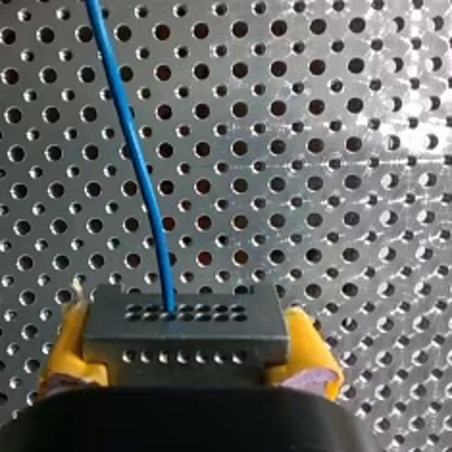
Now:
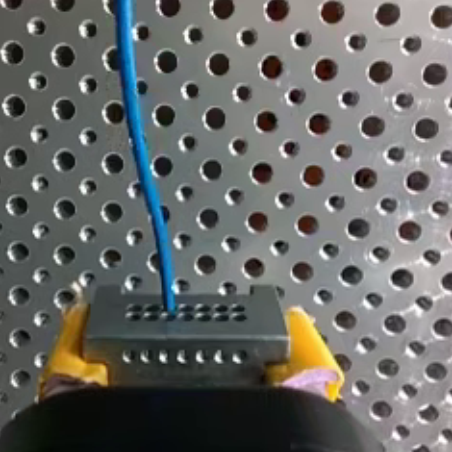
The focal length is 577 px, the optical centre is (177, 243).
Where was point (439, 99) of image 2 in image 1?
[246, 201]
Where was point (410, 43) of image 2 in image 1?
[222, 165]
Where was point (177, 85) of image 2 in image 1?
[66, 205]
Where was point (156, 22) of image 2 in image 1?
[46, 164]
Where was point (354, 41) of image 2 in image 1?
[185, 166]
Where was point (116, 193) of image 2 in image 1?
[29, 284]
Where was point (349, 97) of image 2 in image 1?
[187, 203]
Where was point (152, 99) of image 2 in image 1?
[49, 215]
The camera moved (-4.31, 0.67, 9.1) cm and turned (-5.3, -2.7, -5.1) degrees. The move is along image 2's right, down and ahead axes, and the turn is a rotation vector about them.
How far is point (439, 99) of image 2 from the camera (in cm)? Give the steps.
In image 1: (246, 201)
Lens distortion: small
Without the rotation = (246, 201) rotated by (5.3, 2.7, 5.1) degrees = (281, 154)
Shift in x = 281 - 439 = -158 px
Pixels from centre = 281 - 177 = 104 px
Depth = (focal length * move right - pixels from centre * move ahead) / shift = (577 * (-4.31) - 104 * 9.1) / (-158) = (-2486.87 - 946.4) / (-158) = -3433.27 / (-158) = 21.7 cm
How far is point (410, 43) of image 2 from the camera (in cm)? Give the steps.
In image 1: (222, 165)
Lens distortion: small
Without the rotation = (222, 165) rotated by (5.3, 2.7, 5.1) degrees = (260, 115)
Shift in x = 260 - 410 = -150 px
Pixels from centre = 260 - 177 = 83 px
Depth = (focal length * move right - pixels from centre * move ahead) / shift = (577 * (-4.31) - 83 * 9.1) / (-150) = (-2486.87 - 755.3) / (-150) = -3242.17 / (-150) = 21.6 cm
